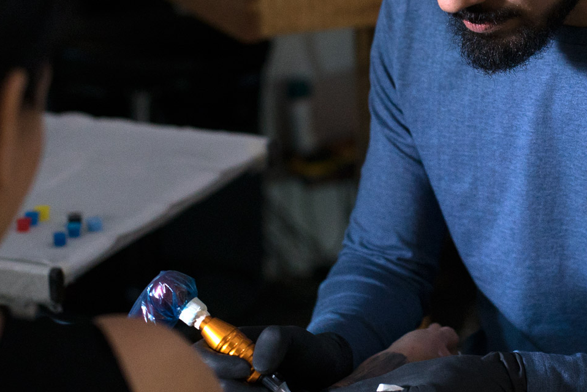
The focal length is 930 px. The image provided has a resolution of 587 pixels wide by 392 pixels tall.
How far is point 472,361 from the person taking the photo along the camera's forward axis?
35.4 inches

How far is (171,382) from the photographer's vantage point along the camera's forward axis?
1.99 ft

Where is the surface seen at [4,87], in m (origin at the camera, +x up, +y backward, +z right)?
(0.06, -0.53, -0.16)

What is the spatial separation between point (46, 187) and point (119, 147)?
0.19 m

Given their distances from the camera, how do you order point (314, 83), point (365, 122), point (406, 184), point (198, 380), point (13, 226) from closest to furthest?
point (198, 380), point (406, 184), point (13, 226), point (365, 122), point (314, 83)

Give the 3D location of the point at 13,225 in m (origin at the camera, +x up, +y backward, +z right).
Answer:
(-0.04, -1.43, -0.42)

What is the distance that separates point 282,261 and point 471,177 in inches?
84.0

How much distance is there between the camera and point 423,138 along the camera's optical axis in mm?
1161

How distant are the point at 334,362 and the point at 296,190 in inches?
97.5

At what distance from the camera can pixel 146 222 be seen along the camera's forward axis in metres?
1.43

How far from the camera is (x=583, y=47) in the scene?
40.2 inches

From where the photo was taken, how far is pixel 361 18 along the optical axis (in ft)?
6.64

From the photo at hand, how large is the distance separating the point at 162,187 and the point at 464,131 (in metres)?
0.60

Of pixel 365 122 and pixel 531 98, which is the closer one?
pixel 531 98

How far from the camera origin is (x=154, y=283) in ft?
2.93

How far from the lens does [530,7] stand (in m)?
0.96

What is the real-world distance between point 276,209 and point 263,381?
8.08 ft

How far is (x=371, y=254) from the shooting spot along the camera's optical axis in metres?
1.21

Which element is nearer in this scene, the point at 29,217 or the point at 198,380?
the point at 198,380

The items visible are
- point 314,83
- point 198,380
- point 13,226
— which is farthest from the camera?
point 314,83

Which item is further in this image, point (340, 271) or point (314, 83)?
point (314, 83)

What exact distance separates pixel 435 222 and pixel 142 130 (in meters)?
0.74

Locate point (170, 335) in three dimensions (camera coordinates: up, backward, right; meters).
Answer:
(-0.09, -0.62, -0.08)
